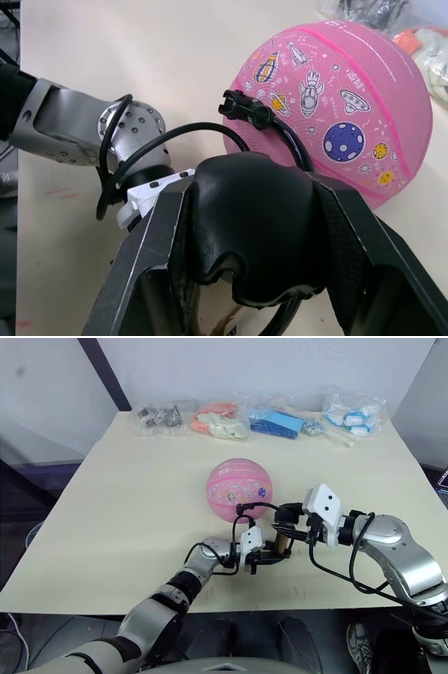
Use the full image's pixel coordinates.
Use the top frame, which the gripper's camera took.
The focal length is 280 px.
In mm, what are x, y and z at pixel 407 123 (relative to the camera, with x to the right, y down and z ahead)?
(132, -30, 194)

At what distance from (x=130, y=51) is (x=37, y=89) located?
305mm

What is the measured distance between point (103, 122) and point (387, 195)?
24.5cm

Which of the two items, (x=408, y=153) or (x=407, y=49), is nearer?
(x=408, y=153)

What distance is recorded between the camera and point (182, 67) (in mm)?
462

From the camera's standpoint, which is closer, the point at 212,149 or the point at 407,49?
the point at 212,149

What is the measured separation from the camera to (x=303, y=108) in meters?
0.191

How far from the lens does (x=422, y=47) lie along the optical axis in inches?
19.32

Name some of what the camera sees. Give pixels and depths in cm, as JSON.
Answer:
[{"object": "ball", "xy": [336, 105], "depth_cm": 18.6}]

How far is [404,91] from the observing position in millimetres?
191

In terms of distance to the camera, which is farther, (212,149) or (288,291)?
(212,149)

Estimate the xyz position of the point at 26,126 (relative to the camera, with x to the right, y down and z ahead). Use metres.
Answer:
(-0.154, -0.031, 0.210)

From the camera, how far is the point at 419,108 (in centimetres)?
20.0

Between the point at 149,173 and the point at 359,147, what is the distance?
0.521 ft

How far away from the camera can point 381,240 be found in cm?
6.0

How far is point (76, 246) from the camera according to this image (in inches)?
9.70

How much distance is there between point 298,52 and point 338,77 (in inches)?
1.40

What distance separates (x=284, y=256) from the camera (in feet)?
0.219
